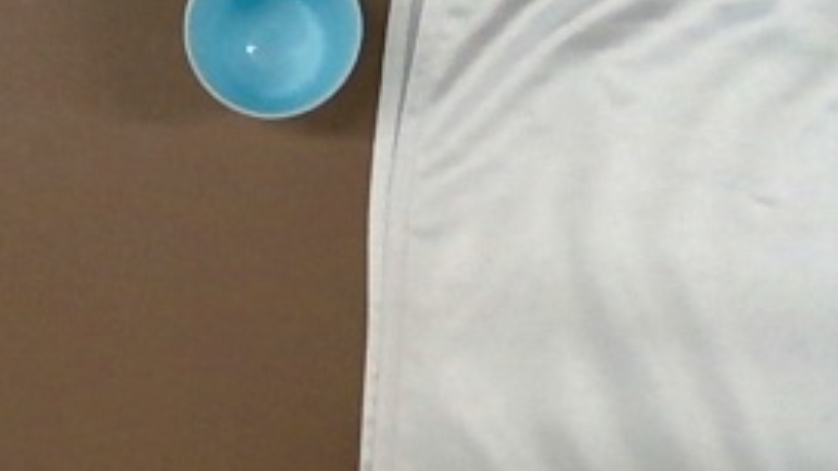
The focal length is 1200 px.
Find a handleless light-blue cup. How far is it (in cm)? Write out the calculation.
Position in the image: (269, 13)
Endpoints: (186, 29), (362, 29)
Size in the image = 362 - 186 = 176 px
Actual size ~ 8.3 cm
Distance from the camera = focal length * actual size / size in the image = 1200 * 8.3 / 176 = 56.6 cm
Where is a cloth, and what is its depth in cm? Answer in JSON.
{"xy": [796, 398], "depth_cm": 60.9}
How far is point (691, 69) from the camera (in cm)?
59.5
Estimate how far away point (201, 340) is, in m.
0.613
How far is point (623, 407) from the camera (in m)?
0.611
